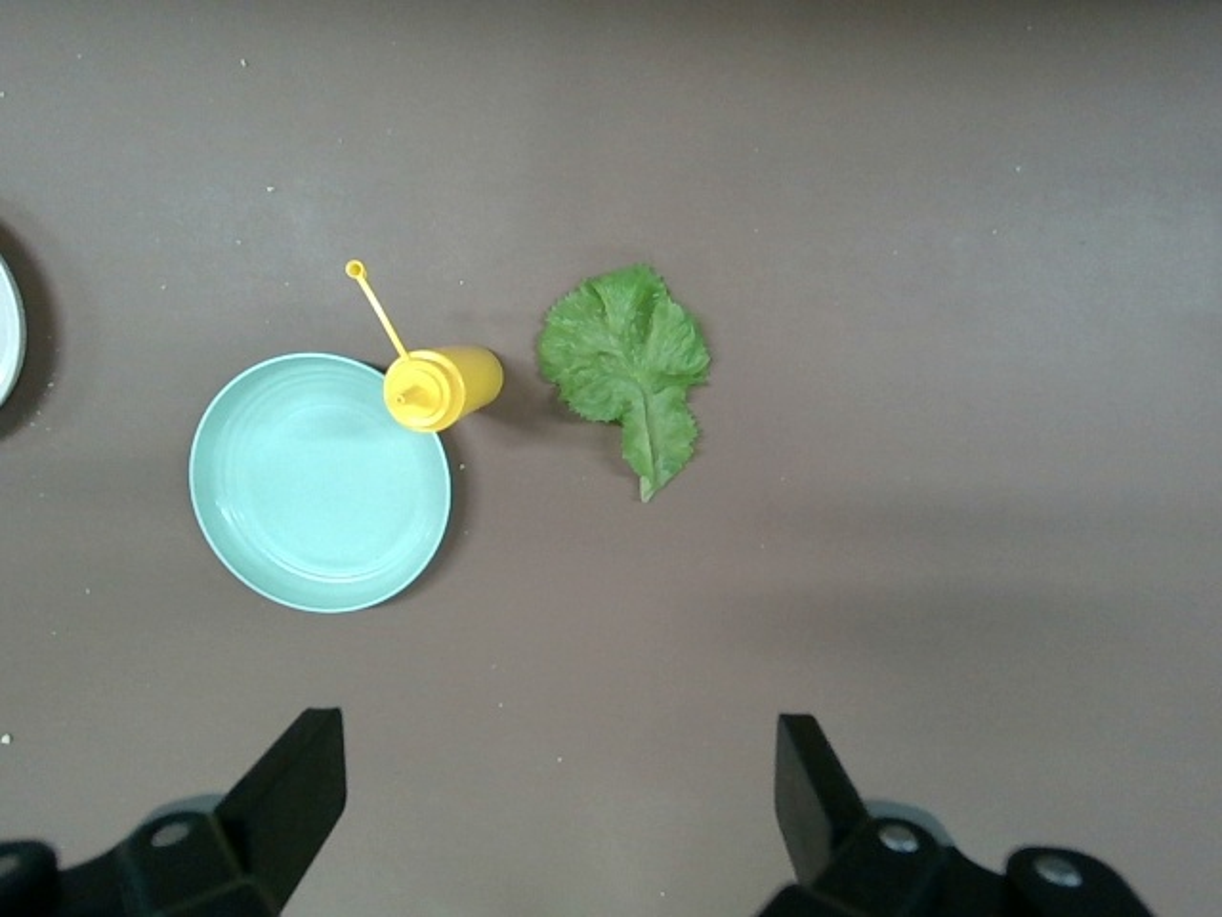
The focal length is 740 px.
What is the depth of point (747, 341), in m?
0.551
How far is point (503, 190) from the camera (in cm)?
53.7
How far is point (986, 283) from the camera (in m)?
0.539
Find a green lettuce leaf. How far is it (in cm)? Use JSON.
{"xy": [621, 348], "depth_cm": 54.2}
